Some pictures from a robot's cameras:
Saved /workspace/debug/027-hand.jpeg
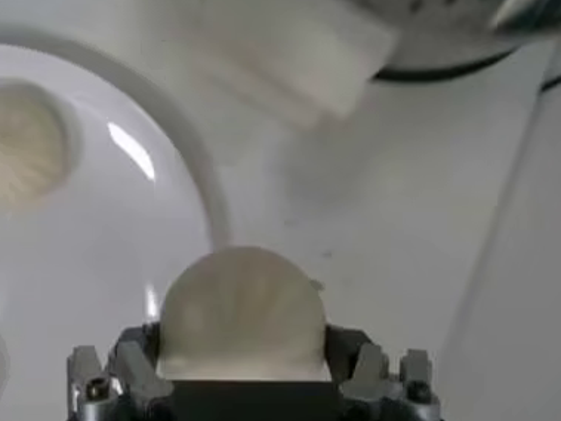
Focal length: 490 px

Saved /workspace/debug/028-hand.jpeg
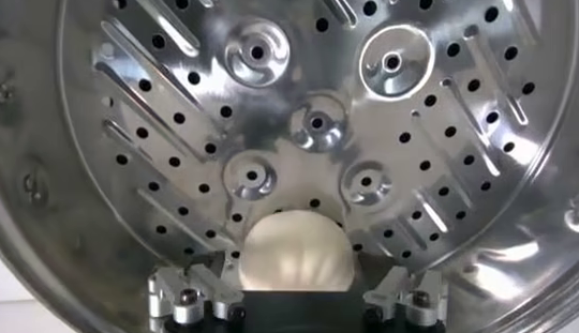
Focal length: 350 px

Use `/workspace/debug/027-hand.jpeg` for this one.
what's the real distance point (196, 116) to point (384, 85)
About 18.8cm apart.
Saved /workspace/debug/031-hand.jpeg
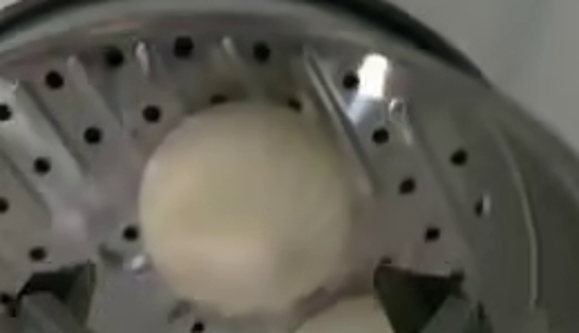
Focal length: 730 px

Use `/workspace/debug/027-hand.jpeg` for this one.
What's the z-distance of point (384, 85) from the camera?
About 48.2cm.
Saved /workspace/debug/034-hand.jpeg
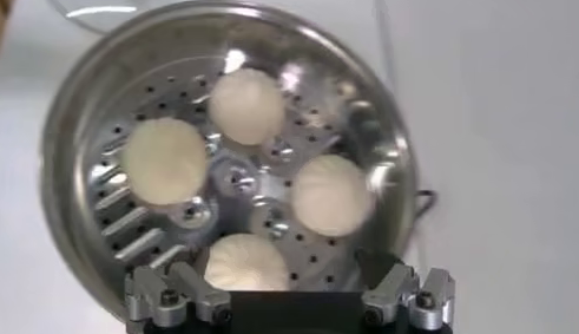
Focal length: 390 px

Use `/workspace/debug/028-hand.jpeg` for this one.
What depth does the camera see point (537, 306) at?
I'd estimate 18.0cm.
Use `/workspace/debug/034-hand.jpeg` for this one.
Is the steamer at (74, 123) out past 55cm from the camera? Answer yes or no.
No
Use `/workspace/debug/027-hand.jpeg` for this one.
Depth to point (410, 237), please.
Depth: 49.8cm.
